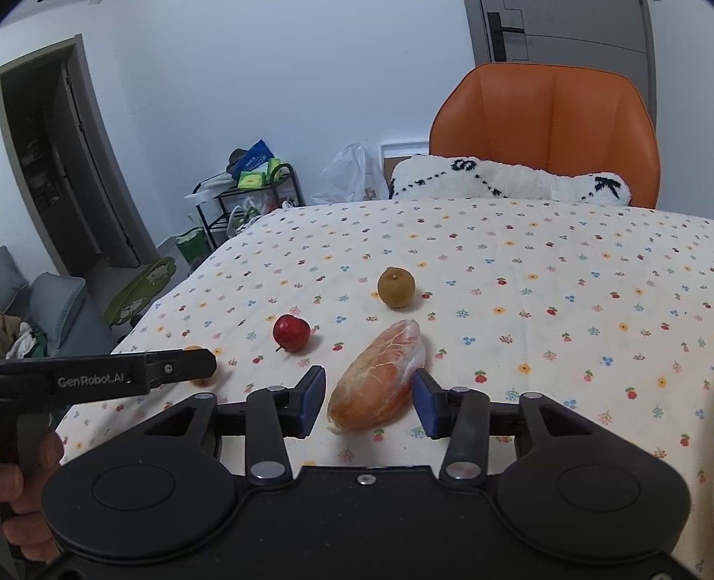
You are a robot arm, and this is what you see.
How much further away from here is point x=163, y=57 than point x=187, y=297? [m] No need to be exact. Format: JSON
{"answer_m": 1.06}
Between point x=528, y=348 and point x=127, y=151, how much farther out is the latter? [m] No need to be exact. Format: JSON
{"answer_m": 1.68}
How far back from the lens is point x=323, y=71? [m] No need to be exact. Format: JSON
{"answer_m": 1.31}
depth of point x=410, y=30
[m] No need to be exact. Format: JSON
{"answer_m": 1.09}
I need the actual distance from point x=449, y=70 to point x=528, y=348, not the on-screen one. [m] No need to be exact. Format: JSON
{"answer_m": 1.44}
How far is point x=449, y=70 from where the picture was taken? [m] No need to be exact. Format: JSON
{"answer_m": 1.17}
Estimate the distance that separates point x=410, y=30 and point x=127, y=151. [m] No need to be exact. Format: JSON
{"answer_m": 2.12}
